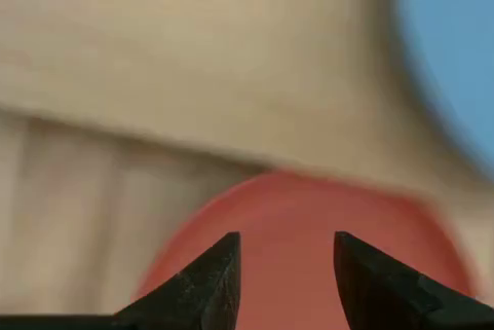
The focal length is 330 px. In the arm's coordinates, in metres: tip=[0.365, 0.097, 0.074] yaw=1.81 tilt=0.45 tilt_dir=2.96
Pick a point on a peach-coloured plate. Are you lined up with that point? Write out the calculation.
Peach-coloured plate: pixel (288, 210)
Spot straight below the gripper: (251, 225)
Error right in the image ≈ 0.021 m
Error up in the image ≈ 0.008 m
Image right, in the arm's axes = (cos(yaw), sin(yaw)) = (cos(1.81), sin(1.81)) = (-0.237, 0.972)
Image up, in the arm's axes = (-sin(yaw), cos(yaw)) = (-0.972, -0.237)
Move = error right × image right + error up × image up = 0.021 × (-0.237, 0.972) + 0.008 × (-0.972, -0.237) = (-0.013, 0.019) m
Target = tip + move = (0.365, 0.097) + (-0.013, 0.019) = (0.352, 0.116) m
Distance to move = √((-0.013)² + 0.019²) = 0.023 m
Lined up (within 0.02 m)? 0.023 ≥ 0.02, so no
